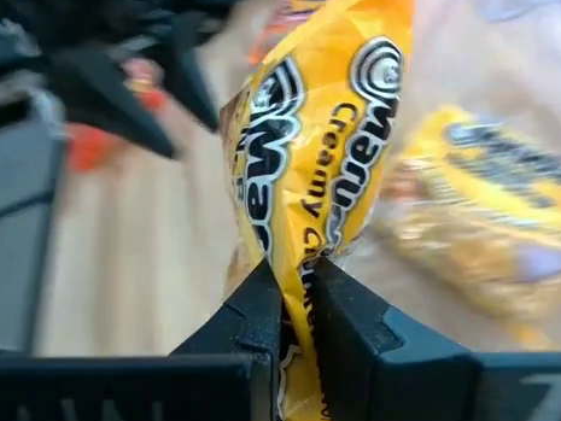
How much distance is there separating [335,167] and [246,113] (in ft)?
0.09

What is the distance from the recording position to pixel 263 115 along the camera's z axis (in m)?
0.10

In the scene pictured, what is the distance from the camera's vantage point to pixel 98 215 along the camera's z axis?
0.42m

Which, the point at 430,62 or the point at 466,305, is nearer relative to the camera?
the point at 466,305

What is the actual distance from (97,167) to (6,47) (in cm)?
27.7

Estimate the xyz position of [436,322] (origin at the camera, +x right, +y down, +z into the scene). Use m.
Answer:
(0.104, 0.075, 0.267)

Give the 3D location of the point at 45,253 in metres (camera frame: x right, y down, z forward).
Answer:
(-0.265, 0.049, 0.426)

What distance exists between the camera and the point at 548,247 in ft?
0.75

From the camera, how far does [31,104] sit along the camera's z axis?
0.23m

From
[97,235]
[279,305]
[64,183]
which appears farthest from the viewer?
[64,183]

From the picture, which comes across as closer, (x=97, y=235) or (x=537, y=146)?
(x=537, y=146)

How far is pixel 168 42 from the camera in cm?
24.4

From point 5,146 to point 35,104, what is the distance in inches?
95.66

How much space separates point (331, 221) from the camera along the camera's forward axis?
0.10 meters

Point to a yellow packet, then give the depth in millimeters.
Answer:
[319,153], 96 millimeters

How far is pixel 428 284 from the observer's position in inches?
10.98

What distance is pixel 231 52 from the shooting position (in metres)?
0.46

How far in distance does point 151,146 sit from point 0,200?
2205 millimetres
